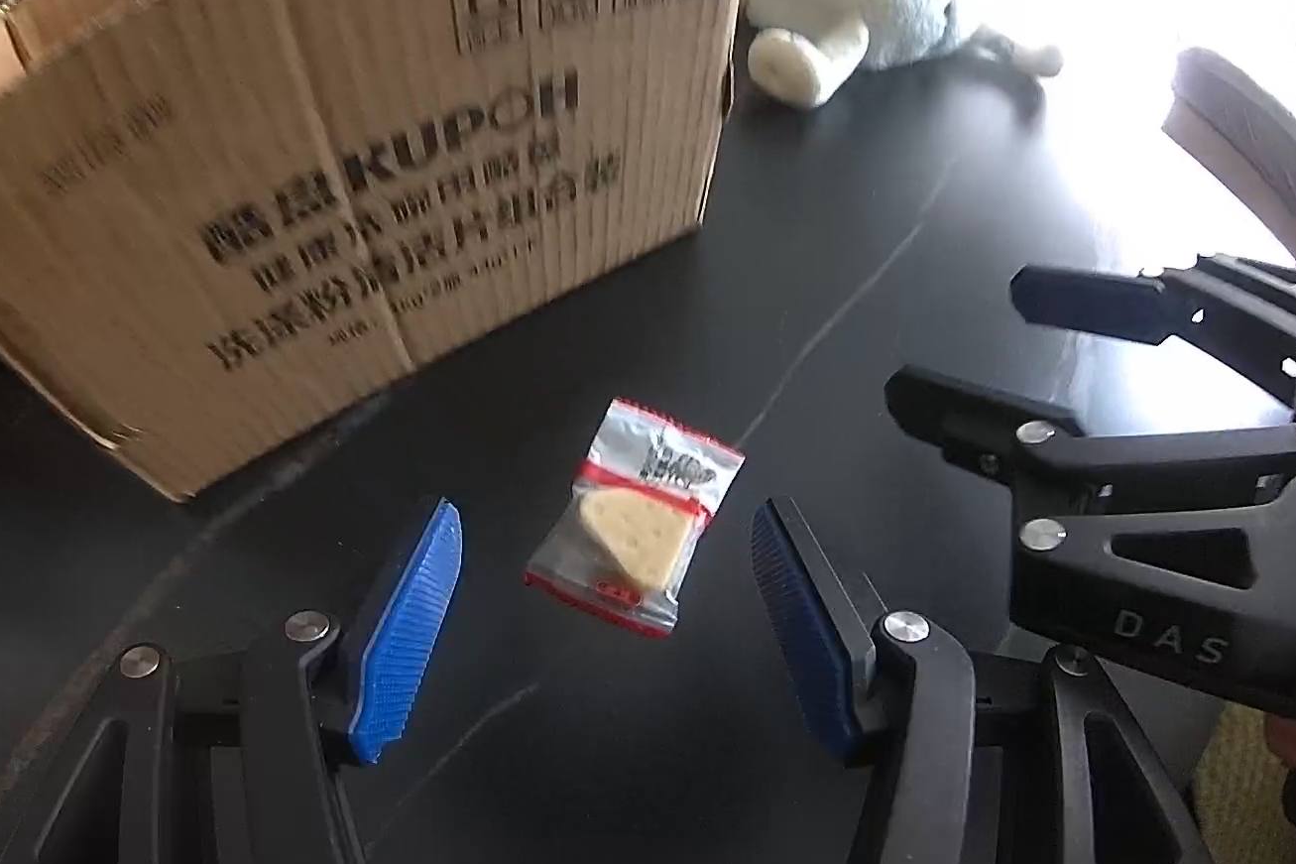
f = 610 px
width of the small snack packet more than 2 cm? Answer yes or no.
yes
I'm trying to figure out the layout here. Is the small snack packet on the left or the right of the cardboard box printed KUPOH in the photo?
right
Tell me whether the cardboard box printed KUPOH needs to go down or up in the image to reach the small snack packet.
down
For the cardboard box printed KUPOH to reach the small snack packet, which depth direction relative to the camera is needed: farther or closer?
farther
